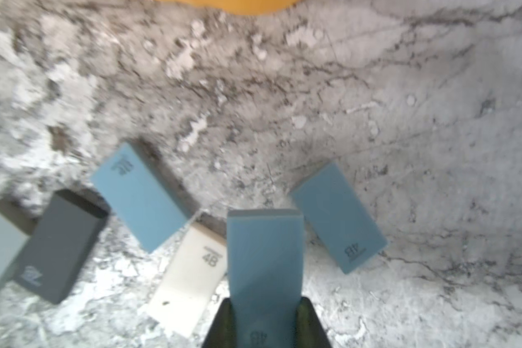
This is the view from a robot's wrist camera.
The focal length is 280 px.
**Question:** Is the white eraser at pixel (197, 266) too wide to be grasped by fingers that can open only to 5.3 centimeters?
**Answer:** no

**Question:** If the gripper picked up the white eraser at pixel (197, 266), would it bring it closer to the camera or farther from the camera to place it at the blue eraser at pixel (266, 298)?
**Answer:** closer

